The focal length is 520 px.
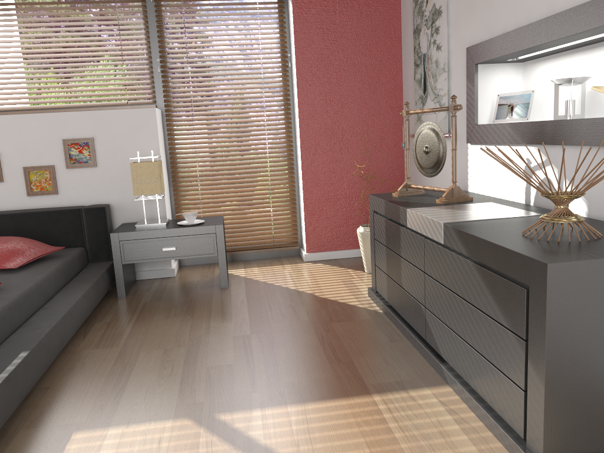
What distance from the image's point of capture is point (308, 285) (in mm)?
3371

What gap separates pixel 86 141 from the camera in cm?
356

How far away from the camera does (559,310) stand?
1342 mm

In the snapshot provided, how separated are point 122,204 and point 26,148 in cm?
72

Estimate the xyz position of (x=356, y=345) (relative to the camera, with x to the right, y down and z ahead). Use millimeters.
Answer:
(249, 543, 2389)

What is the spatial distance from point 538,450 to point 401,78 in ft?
9.88

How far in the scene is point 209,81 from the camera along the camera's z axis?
387cm

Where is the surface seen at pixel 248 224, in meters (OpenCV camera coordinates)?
(-0.42, -0.02, 4.11)

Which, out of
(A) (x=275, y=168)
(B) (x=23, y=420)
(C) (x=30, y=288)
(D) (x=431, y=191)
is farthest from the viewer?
(A) (x=275, y=168)

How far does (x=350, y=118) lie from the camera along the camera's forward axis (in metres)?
3.90

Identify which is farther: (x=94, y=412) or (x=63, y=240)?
(x=63, y=240)

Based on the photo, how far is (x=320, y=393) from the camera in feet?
6.44

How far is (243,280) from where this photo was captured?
11.8 feet

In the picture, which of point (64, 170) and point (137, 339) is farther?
point (64, 170)

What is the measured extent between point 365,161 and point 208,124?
1220mm

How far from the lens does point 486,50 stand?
260cm

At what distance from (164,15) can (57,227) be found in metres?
1.69

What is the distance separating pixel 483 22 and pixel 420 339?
63.8 inches

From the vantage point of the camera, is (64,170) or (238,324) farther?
(64,170)

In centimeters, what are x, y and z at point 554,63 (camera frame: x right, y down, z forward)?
(121, -78, 251)

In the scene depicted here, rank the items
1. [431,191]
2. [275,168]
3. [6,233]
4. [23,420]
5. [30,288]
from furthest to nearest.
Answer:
1. [275,168]
2. [6,233]
3. [431,191]
4. [30,288]
5. [23,420]

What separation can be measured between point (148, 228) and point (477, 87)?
2140 millimetres

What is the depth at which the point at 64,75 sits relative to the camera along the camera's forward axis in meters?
3.74
